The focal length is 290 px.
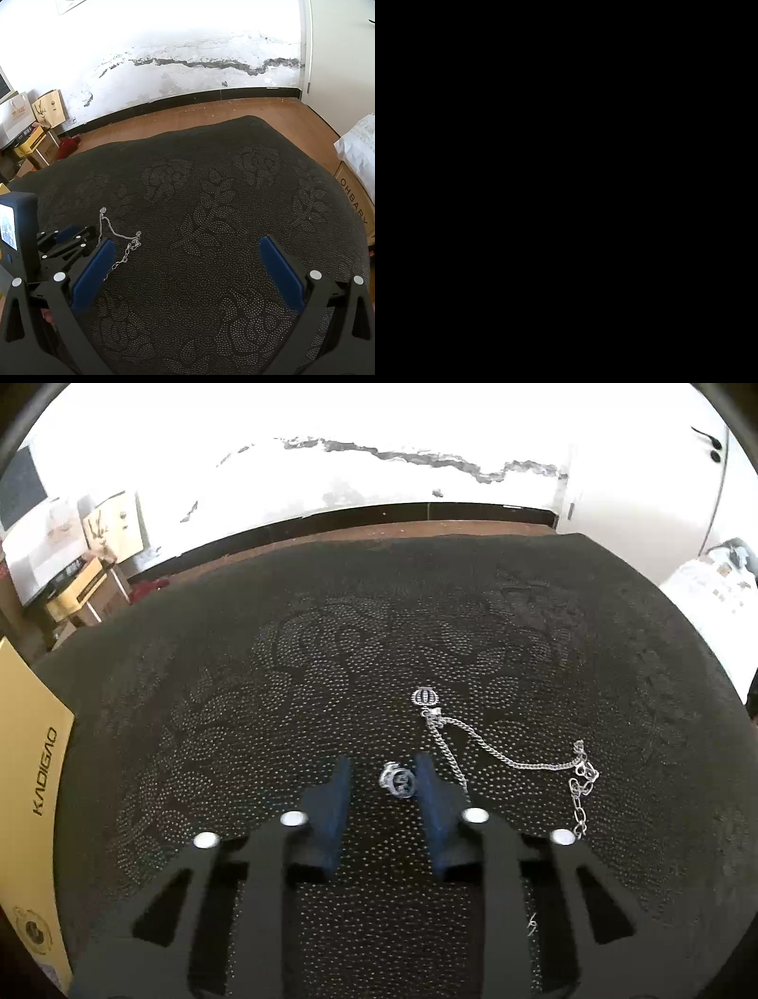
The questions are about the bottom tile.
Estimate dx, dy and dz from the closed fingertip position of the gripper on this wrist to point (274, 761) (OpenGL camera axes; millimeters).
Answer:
(-51, 0, -1)

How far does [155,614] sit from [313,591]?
17.4 cm

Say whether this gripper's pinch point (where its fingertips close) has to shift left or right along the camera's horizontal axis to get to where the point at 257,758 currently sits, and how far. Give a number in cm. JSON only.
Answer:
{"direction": "left", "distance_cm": 6.1}

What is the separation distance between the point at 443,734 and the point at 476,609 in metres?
0.101

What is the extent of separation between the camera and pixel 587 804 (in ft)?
0.355

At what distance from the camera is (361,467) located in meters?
1.040

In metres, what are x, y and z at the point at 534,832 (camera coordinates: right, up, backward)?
(0.069, -0.063, -0.105)

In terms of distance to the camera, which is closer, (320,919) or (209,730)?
(320,919)

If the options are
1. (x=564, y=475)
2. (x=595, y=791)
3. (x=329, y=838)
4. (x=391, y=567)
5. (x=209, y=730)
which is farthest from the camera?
(x=564, y=475)

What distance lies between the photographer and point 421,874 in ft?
0.326

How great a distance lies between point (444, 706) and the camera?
0.146 m

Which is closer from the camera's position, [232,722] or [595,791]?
[595,791]

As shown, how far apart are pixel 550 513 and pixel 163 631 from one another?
75.47 inches

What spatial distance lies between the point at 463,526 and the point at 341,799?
1.514 meters

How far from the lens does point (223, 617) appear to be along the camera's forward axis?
20.1 cm

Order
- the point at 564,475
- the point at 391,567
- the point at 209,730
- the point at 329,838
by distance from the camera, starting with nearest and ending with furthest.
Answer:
1. the point at 329,838
2. the point at 209,730
3. the point at 391,567
4. the point at 564,475

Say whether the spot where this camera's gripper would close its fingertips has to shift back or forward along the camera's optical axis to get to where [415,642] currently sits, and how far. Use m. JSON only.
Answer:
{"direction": "forward", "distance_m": 0.043}

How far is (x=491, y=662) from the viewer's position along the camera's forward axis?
16.1cm

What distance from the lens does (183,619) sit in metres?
0.207

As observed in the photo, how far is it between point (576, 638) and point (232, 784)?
0.765 feet

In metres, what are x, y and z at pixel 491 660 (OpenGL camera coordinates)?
(0.066, 0.018, -0.162)

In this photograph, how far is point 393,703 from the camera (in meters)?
0.148

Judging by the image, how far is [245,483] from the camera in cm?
96.6

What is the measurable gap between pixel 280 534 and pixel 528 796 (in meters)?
1.478

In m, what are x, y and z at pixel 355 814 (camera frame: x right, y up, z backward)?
(-0.010, -0.053, -0.116)

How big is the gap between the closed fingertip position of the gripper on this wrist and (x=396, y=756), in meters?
0.009

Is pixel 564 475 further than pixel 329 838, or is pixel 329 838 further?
pixel 564 475
